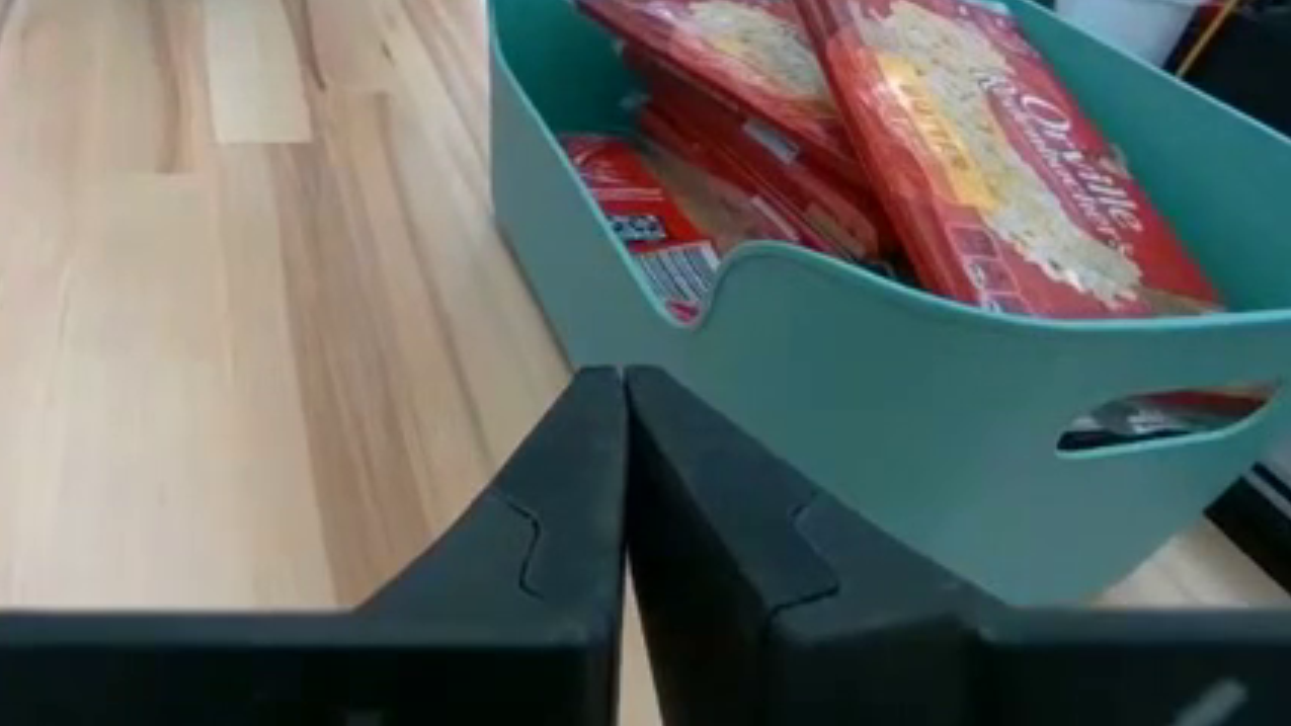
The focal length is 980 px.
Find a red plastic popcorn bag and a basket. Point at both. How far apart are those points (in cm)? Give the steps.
Red plastic popcorn bag: at (654, 229), depth ~ 36.9 cm
Basket: at (912, 393), depth ~ 19.8 cm
Difference across the image ~ 4.6 cm
Depth difference = 36.9 - 19.8 = 17.1 cm
Straight-line distance = sqrt(difference across the image**2 + depth difference**2) = sqrt(4.6**2 + 17.1**2) = 17.7 cm
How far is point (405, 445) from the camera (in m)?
0.287
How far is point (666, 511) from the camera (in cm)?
8.1
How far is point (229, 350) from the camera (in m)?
0.308
